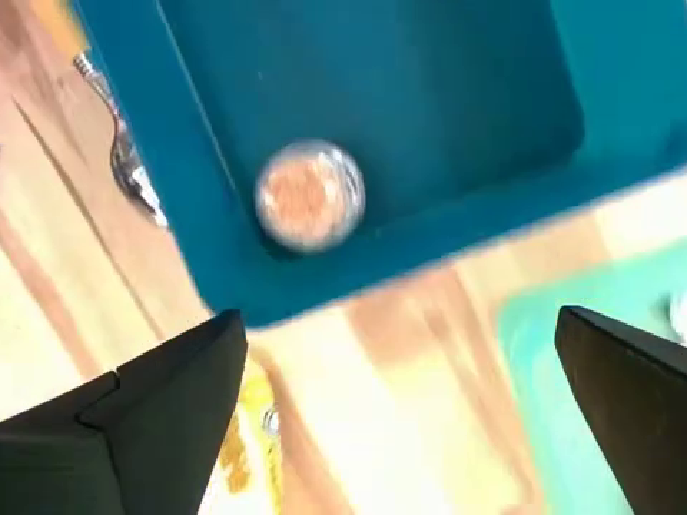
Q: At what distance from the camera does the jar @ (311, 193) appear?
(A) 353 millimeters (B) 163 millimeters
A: B
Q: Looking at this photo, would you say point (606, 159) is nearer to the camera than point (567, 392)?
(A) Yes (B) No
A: A
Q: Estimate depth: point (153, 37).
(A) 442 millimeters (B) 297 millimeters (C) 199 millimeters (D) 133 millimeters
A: C
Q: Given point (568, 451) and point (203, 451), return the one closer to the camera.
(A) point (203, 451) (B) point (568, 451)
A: A
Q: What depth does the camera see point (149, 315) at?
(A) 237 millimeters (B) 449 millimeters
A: A
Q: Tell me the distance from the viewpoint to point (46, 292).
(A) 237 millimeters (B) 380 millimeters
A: A
